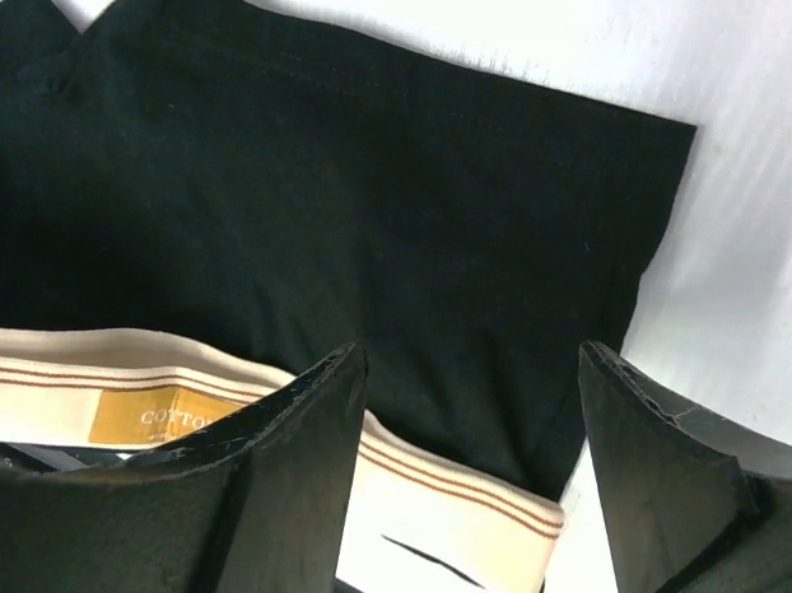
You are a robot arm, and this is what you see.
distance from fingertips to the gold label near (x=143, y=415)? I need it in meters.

0.130 meters

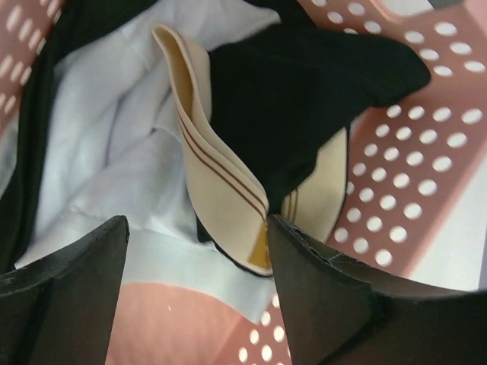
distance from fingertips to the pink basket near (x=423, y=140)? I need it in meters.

0.146 meters

